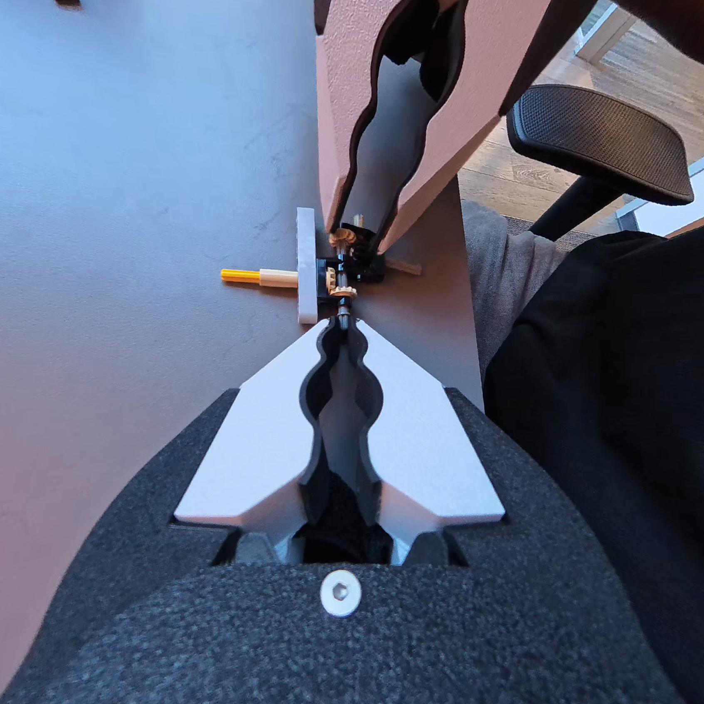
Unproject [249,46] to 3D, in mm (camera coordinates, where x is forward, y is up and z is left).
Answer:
(177, 158, 54)

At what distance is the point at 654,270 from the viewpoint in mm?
256

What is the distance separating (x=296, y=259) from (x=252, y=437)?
0.10 m

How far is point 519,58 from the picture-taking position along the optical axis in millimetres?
116

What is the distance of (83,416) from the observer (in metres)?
0.11

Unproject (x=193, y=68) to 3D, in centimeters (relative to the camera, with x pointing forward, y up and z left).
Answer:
(16.3, 13.6, 7.7)

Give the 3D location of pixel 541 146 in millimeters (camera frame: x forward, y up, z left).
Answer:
(318, 188, -173)

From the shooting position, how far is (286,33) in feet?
0.62

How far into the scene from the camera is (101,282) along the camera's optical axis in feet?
0.41

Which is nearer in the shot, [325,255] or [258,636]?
[258,636]

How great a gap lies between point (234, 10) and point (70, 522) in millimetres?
248

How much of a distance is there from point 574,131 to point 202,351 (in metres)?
0.39

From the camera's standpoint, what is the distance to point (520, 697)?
40 millimetres

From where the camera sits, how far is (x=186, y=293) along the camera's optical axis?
13.6cm

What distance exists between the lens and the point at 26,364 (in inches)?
4.43

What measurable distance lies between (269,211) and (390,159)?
0.259 feet

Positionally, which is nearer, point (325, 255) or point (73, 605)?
point (73, 605)

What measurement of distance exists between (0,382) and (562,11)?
0.716ft

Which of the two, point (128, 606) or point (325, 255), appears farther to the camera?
point (325, 255)

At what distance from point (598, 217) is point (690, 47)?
150.6 centimetres

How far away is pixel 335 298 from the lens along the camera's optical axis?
0.15 metres
